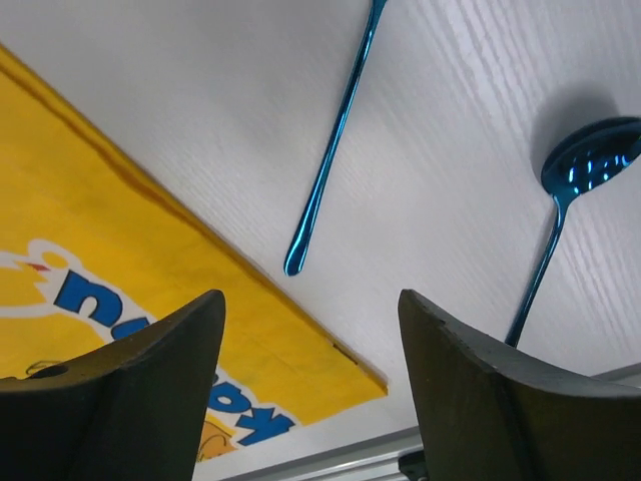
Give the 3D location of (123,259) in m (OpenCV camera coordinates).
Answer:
(-0.125, 0.010, 0.248)

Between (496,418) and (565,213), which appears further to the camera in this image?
(565,213)

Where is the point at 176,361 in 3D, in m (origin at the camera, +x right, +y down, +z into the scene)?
(-0.035, 0.029, 0.096)

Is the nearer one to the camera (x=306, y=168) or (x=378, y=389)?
(x=306, y=168)

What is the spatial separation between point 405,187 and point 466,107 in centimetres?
4.9

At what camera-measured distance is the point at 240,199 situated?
8.61 inches

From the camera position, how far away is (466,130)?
187 mm

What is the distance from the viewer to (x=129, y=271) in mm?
254

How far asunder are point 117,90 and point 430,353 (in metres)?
0.182

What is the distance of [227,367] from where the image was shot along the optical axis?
30.8 cm

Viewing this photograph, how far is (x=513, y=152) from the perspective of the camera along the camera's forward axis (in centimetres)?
19.2

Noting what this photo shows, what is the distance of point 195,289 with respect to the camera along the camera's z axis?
26.0 centimetres

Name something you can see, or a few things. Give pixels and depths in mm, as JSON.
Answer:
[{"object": "slim blue utensil", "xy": [331, 140], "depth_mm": 195}]

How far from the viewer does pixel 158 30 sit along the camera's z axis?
0.170 metres

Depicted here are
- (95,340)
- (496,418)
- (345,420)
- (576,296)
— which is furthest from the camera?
(345,420)

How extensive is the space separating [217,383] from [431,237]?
213 mm

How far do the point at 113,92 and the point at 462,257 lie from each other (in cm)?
20.6

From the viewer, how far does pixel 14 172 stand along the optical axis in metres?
0.216
